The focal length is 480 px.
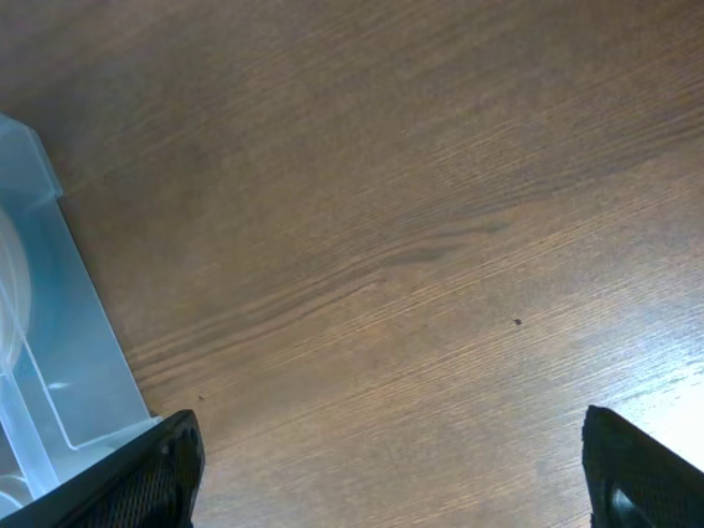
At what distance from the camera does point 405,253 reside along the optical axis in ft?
1.195

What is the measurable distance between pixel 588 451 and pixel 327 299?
0.294 metres

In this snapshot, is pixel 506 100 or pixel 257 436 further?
pixel 257 436

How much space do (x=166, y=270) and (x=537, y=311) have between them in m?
0.297

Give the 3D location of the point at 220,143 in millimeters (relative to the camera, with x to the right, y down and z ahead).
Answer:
(-106, -98, 392)

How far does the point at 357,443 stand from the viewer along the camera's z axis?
37.1 cm

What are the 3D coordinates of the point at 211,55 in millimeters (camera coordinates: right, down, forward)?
(-114, -171, 394)

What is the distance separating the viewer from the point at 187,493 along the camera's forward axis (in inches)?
3.55

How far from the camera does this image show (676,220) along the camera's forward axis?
0.328m

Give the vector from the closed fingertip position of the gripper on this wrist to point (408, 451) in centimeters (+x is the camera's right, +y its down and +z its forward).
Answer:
(3.8, 10.9, 26.9)

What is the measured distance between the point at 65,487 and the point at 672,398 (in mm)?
382

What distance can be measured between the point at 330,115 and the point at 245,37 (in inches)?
3.82

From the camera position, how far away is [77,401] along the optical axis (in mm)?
334

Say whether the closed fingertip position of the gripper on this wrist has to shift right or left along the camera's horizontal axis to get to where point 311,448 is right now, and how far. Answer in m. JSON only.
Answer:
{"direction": "left", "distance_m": 0.037}

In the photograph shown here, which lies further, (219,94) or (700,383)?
(219,94)

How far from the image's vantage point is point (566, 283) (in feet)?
1.122

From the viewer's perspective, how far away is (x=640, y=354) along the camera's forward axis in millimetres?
332

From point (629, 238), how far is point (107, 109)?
430mm

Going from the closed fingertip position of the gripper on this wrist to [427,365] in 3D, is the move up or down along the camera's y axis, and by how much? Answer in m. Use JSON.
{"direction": "down", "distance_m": 0.043}

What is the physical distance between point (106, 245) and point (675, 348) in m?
0.453

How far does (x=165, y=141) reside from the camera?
401 mm

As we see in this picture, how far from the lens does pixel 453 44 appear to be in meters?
0.358

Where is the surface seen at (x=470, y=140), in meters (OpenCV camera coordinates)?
(0.090, -0.094, 0.355)

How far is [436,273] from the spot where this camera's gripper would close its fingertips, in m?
0.273

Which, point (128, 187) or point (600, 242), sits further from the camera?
point (128, 187)
